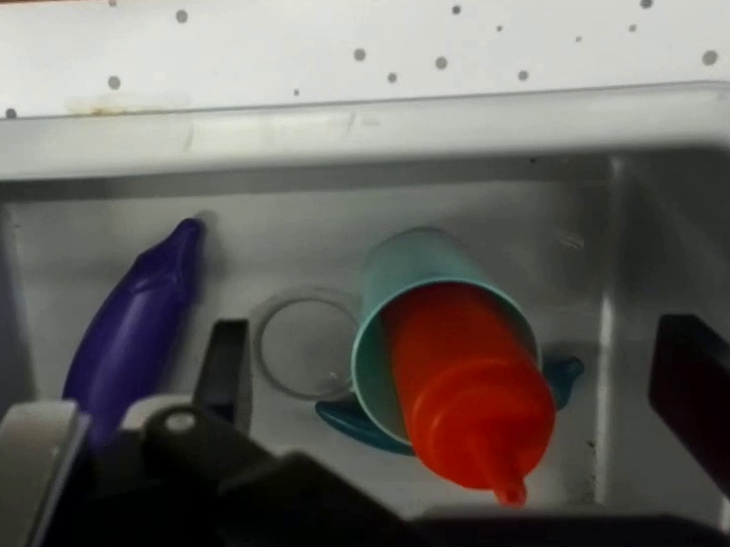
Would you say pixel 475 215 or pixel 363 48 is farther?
pixel 475 215

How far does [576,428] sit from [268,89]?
0.555ft

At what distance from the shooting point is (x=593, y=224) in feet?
0.82

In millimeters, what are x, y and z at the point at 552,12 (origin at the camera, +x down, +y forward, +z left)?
(-58, 166, -41)

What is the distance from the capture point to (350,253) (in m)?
0.26

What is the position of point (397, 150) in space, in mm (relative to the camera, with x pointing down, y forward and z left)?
(-29, 174, -7)

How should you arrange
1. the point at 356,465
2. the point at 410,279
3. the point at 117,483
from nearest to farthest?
the point at 117,483 → the point at 410,279 → the point at 356,465

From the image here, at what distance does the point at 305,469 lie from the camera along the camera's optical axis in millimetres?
95

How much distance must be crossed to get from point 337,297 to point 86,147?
0.11 metres

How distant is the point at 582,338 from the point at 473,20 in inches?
5.22

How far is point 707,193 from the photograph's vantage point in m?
0.19

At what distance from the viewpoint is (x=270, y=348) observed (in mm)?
272

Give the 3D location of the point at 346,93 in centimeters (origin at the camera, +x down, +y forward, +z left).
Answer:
(-4.2, 17.4, 0.4)

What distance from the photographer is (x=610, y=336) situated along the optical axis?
25.8 centimetres

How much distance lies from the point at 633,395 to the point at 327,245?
0.11m

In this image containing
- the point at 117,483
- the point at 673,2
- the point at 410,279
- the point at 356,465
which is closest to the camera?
the point at 117,483

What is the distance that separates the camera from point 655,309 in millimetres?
230

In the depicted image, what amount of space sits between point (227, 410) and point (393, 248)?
0.430ft

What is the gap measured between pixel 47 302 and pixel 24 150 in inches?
4.11

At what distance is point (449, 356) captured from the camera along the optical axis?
0.18 meters

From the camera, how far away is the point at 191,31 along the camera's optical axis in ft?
0.56

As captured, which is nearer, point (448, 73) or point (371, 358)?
point (448, 73)
